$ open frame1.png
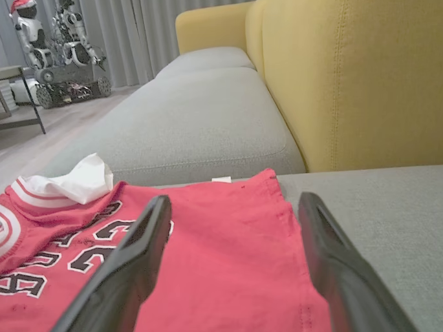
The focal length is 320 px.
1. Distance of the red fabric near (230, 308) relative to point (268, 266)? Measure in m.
~0.046m
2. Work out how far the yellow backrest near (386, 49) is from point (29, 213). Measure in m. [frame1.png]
~0.523m
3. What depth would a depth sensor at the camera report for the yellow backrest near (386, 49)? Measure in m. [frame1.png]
~0.465m
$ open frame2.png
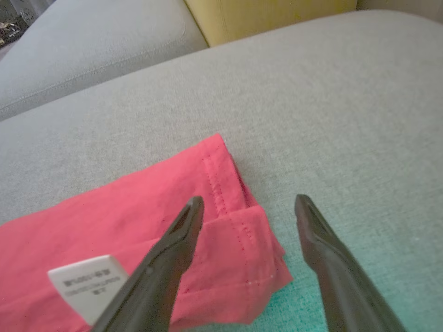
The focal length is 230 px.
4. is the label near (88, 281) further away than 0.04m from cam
yes
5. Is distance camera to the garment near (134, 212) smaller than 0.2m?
yes
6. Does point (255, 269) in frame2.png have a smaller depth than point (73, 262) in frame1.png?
yes
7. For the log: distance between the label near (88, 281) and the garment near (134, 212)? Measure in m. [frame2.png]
~0.048m
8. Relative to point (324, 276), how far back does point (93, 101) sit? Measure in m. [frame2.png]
~0.219m
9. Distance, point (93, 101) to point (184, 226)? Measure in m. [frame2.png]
~0.260m
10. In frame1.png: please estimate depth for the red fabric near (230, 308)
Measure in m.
~0.213m
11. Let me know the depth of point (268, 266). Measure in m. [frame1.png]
~0.242m
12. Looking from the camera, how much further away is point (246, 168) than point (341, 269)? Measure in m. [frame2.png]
~0.098m
